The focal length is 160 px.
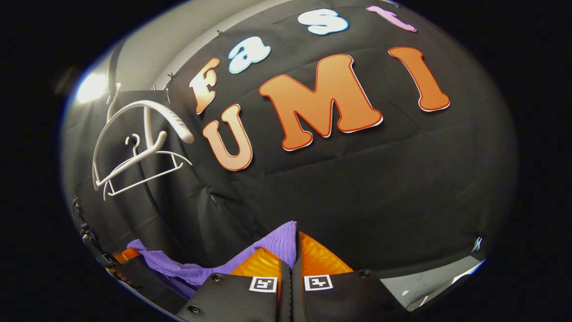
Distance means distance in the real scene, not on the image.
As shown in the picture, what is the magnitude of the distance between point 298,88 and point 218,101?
1.367 ft

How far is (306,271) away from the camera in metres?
0.071

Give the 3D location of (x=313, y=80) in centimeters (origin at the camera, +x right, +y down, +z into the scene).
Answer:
(9.7, -32.5, 47.5)

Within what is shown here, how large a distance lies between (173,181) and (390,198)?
1151 millimetres

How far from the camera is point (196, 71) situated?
700mm

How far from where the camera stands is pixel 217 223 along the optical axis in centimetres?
84.3

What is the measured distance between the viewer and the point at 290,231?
121 mm

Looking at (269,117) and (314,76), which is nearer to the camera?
(314,76)

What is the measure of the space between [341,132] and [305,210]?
402mm

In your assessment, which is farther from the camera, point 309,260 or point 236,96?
point 236,96

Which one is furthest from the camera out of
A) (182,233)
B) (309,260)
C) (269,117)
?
(182,233)

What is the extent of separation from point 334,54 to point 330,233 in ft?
2.815

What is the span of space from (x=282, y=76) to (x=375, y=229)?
0.812 meters

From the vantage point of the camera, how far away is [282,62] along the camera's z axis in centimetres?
50.6

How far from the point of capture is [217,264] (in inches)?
29.46

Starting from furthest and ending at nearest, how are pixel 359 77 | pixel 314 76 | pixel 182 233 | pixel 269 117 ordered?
pixel 182 233 > pixel 269 117 > pixel 314 76 > pixel 359 77

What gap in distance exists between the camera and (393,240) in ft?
1.652

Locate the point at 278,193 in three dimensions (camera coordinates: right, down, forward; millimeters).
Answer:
(-34, 167, 682)

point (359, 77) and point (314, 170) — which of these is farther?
point (314, 170)

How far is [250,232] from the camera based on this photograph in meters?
0.939

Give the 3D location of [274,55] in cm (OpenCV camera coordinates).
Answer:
(-5.0, -50.9, 51.4)

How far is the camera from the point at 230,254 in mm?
804

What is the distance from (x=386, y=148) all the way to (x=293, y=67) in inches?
18.69
